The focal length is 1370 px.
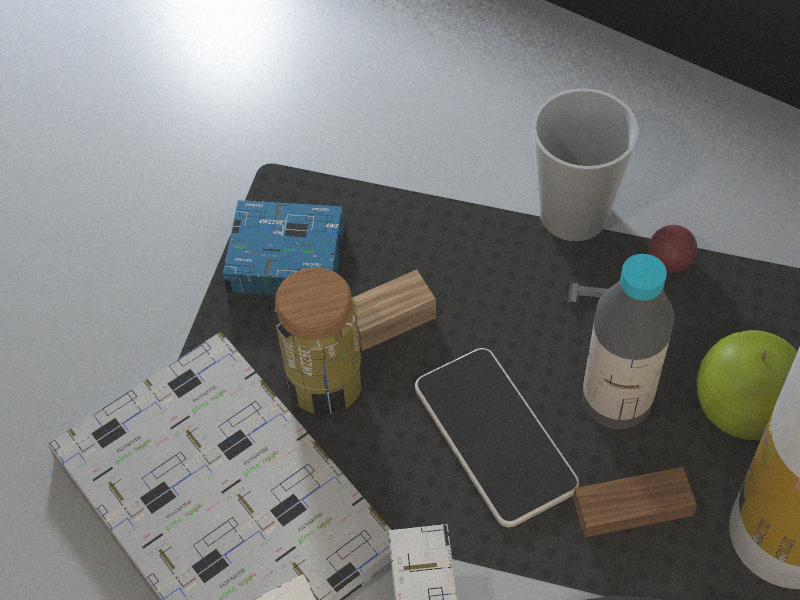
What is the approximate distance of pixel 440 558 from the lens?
2.986ft

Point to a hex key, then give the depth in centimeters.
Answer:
(582, 291), 112.6 centimeters

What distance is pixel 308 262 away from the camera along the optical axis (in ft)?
3.686

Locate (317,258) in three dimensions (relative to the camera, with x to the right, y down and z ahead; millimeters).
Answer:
(-68, -34, 1126)

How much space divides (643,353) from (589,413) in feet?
0.372

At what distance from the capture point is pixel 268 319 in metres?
1.127

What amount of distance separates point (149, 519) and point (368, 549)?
16.4 centimetres

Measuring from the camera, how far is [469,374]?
1083 mm

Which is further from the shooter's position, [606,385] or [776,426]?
[606,385]

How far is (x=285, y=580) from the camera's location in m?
0.977

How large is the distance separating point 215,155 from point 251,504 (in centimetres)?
35.8

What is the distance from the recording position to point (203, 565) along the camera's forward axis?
98.5 cm

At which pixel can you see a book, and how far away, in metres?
(221, 486), 1.019 metres

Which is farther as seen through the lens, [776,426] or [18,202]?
[18,202]

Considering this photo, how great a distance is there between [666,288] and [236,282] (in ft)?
1.168

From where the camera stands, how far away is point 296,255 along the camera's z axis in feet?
3.700

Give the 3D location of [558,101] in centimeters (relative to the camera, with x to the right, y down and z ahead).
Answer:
(12.9, -16.1, 110.8)

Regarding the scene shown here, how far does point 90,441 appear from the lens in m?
1.043

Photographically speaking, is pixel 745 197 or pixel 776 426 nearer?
pixel 776 426
